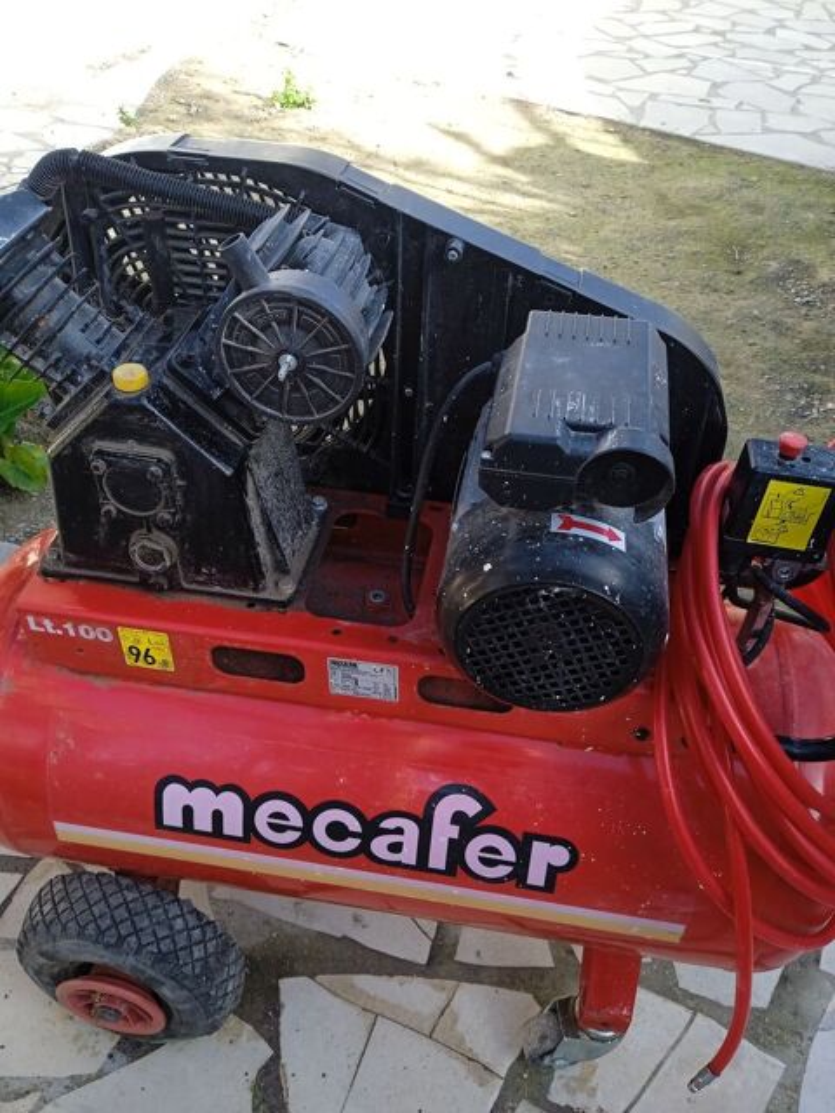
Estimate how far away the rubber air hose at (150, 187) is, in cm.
75.7
